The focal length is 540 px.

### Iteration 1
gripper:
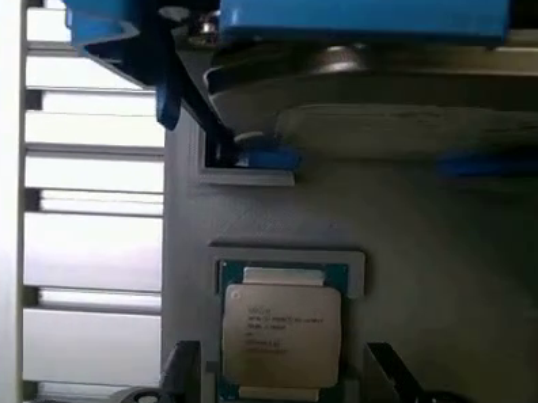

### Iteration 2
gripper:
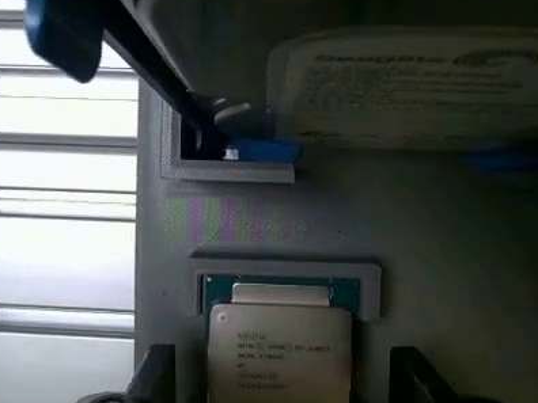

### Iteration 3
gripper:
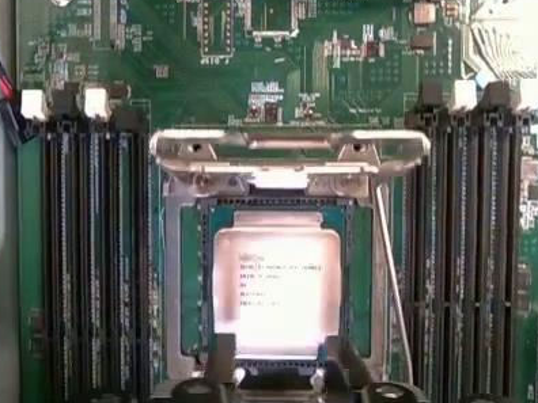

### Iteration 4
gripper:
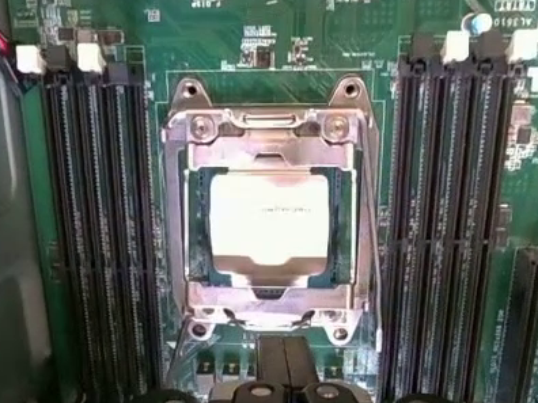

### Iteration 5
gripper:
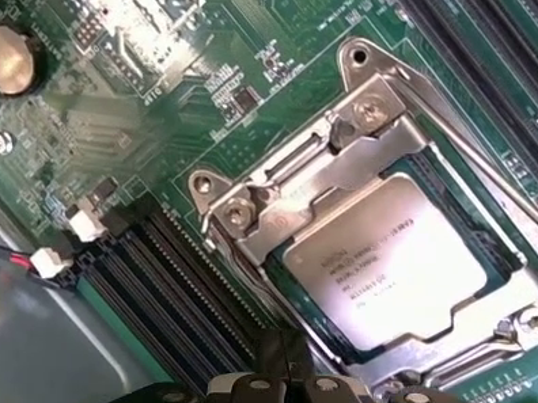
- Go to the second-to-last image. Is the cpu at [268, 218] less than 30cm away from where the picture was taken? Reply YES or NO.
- YES
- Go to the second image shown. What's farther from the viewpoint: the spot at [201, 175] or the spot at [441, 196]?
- the spot at [441, 196]
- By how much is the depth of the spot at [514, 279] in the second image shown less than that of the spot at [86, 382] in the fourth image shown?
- 5.4cm
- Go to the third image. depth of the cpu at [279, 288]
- 18.0cm
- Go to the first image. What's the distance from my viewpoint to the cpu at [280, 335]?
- 18.8cm
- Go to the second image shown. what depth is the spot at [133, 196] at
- 17.2cm
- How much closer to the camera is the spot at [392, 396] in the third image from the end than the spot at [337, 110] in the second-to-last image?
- 7.6cm
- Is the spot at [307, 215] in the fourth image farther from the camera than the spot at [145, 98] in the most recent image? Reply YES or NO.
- YES
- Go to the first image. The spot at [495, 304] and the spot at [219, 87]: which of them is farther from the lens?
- the spot at [495, 304]
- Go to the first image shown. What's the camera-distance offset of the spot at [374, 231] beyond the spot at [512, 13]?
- 14.9cm
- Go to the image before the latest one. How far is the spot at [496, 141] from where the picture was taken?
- 18.8cm
